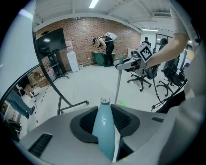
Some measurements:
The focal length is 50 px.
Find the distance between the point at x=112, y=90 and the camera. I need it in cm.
About 101.8 cm

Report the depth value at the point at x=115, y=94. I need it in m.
About 0.945 m

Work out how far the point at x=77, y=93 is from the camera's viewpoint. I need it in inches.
About 39.4 in

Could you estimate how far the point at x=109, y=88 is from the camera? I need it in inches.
About 42.1 in

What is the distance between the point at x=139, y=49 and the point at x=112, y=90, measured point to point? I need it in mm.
About 929 mm

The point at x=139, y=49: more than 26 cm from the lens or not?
No

